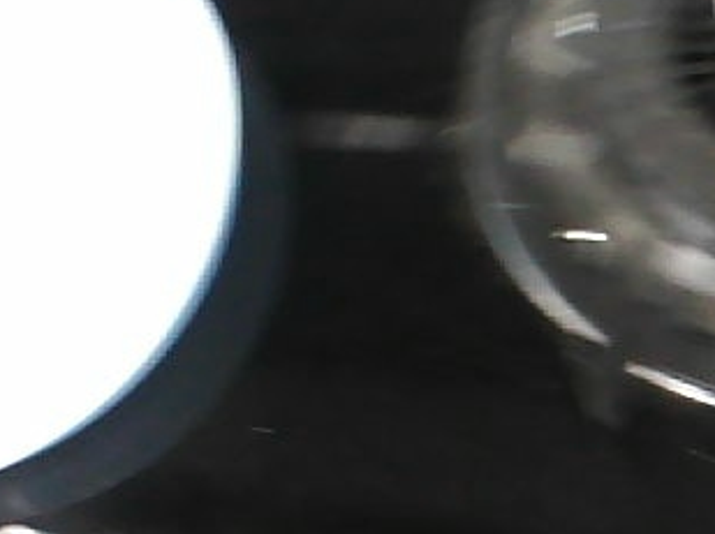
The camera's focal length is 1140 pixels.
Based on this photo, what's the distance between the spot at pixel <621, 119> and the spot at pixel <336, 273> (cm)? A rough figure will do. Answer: 9
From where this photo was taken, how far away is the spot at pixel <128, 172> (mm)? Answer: 333
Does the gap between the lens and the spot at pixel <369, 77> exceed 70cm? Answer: no
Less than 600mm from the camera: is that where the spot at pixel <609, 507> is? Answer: yes
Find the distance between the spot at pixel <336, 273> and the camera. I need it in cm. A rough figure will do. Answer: 31
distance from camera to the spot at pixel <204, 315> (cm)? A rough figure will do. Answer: 31
